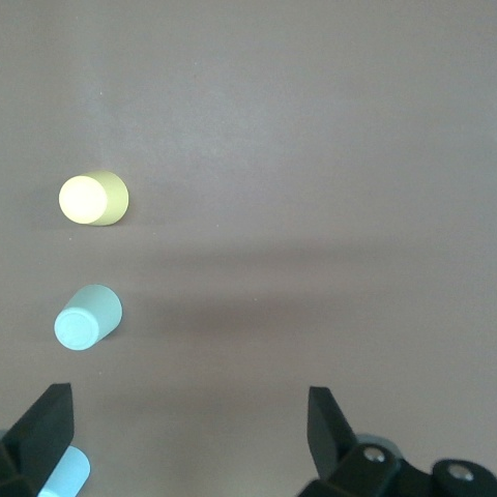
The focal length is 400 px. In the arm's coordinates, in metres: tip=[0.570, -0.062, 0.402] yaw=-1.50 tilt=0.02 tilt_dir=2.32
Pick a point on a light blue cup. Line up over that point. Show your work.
Light blue cup: at (92, 313)
Going straight down, the gripper lands at: (214, 255)
Offset right in the image ~ -0.152 m
Offset up in the image ~ -0.059 m
Image right, in the arm's axes = (cos(yaw), sin(yaw)) = (cos(-1.50), sin(-1.50)) = (0.071, -0.997)
Image up, in the arm's axes = (-sin(yaw), cos(yaw)) = (0.997, 0.071)
Move = offset right * image right + offset up * image up = -0.152 * (0.071, -0.997) + (-0.059) * (0.997, 0.071) = (-0.070, 0.147) m
Goal = tip + move = (0.570, -0.062) + (-0.070, 0.147) = (0.500, 0.085) m
Length of the move = sqrt((-0.070)**2 + 0.147**2) = 0.163 m
Lined up before the move (within 0.02 m)? 0.163 >= 0.02, so no
